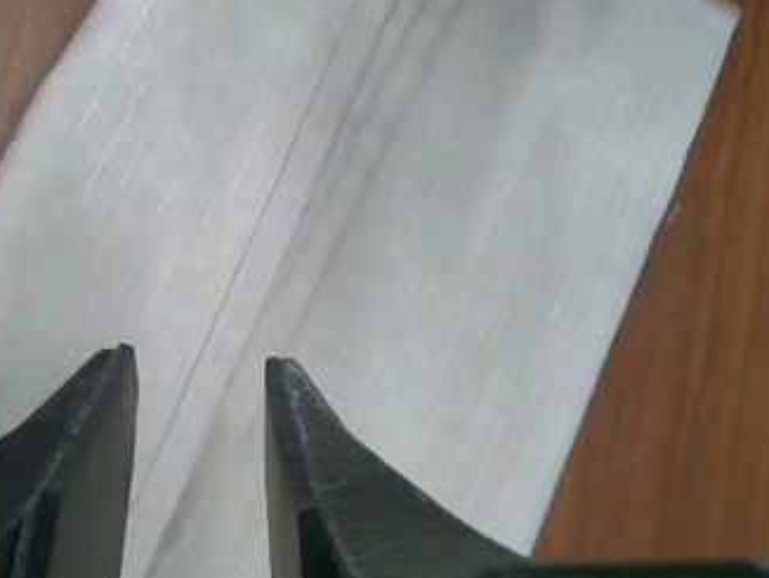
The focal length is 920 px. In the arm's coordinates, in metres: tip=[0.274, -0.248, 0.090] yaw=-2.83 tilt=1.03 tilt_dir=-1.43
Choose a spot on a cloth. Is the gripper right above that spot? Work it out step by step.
Cloth: pixel (362, 123)
Where the gripper would land: (122, 375)
Error right in the image ≈ 0.062 m
Error up in the image ≈ 0.067 m
Image right, in the arm's axes = (cos(yaw), sin(yaw)) = (cos(-2.83), sin(-2.83)) = (-0.952, -0.307)
Image up, in the arm's axes = (-sin(yaw), cos(yaw)) = (0.307, -0.952)
Move = error right · image right + error up · image up = 0.062 · (-0.952, -0.307) + 0.067 · (0.307, -0.952) = (-0.038, -0.083) m
New position = tip + move = (0.274, -0.248) + (-0.038, -0.083) = (0.236, -0.331) m
Length of the move = √((-0.038)² + (-0.083)²) = 0.091 m
Lined up (within 0.02 m)? 0.091 ≥ 0.02, so no
